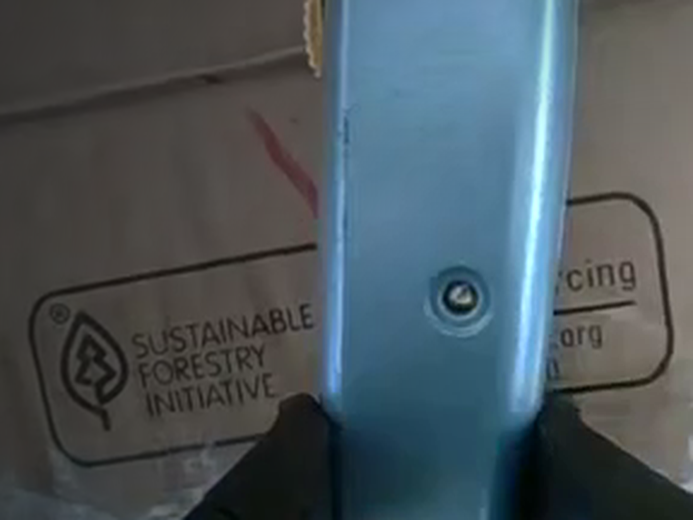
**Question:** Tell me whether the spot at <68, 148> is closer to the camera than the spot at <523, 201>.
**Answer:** no

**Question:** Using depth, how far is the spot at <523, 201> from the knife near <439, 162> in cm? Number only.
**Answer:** 1.0

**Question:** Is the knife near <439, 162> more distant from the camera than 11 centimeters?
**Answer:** no

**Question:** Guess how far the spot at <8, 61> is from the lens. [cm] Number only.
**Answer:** 11.4

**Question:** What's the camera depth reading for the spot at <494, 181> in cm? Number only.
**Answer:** 8.7

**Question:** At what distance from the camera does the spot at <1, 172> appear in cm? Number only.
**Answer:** 11.6

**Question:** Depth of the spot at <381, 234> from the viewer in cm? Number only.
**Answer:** 8.9

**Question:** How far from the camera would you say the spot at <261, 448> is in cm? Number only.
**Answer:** 8.5

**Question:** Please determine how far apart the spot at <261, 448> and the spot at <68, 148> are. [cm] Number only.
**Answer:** 5.7

